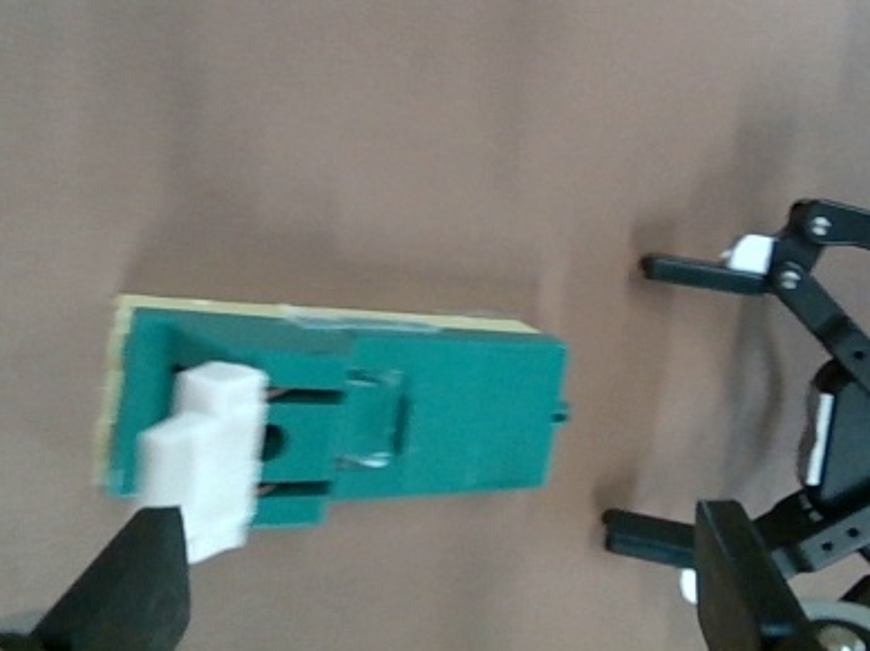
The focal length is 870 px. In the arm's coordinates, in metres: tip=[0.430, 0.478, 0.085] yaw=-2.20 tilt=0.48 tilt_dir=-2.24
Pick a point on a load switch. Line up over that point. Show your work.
Load switch: at (428, 412)
Going straight down, the gripper lands at: (347, 417)
Gap right in the image ≈ 0.024 m
Gap up in the image ≈ -0.004 m
Image right, in the arm's axes = (cos(yaw), sin(yaw)) = (cos(-2.20), sin(-2.20)) = (-0.589, -0.808)
Image up, in the arm's axes = (-sin(yaw), cos(yaw)) = (0.808, -0.589)
Move = gap right * image right + gap up * image up = 0.024 * (-0.589, -0.808) + (-0.004) * (0.808, -0.589) = (-0.017, -0.017) m
New position = tip + move = (0.430, 0.478) + (-0.017, -0.017) = (0.413, 0.461) m
Length of the move = sqrt((-0.017)^2 + (-0.017)^2) = 0.024 m
Lined up to begin with (within 0.02 m)? 0.024 >= 0.02, so no
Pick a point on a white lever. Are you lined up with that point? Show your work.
White lever: at (206, 459)
Going straight down, the gripper lands at: (347, 417)
Gap right in the image ≈ -0.038 m
Gap up in the image ≈ 0.010 m (measured in the arm's xy plane; from this camera angle, the point appears below the landing spot)
Image right, in the arm's axes = (cos(yaw), sin(yaw)) = (cos(-2.20), sin(-2.20)) = (-0.589, -0.808)
Image up, in the arm's axes = (-sin(yaw), cos(yaw)) = (0.808, -0.589)
Move = gap right * image right + gap up * image up = -0.038 * (-0.589, -0.808) + 0.010 * (0.808, -0.589) = (0.030, 0.025) m
New position = tip + move = (0.430, 0.478) + (0.030, 0.025) = (0.460, 0.503) m
Length of the move = sqrt(0.030^2 + 0.025^2) = 0.039 m
Lined up (within 0.02 m)? 0.039 >= 0.02, so no
